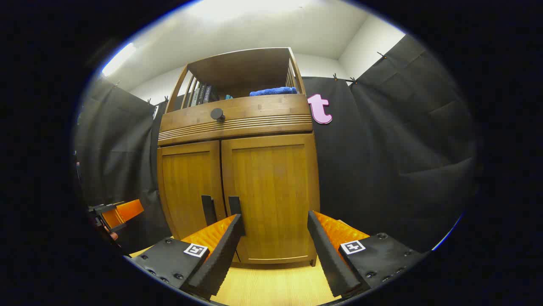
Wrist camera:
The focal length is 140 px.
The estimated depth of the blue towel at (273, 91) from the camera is 17.4 in.
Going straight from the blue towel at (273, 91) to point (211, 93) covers 15.3 in.
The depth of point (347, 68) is 44.6 in.
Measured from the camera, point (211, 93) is 23.7 in away.
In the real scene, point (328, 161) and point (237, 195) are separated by 26.7 in, point to point.
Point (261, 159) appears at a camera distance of 15.2 in.
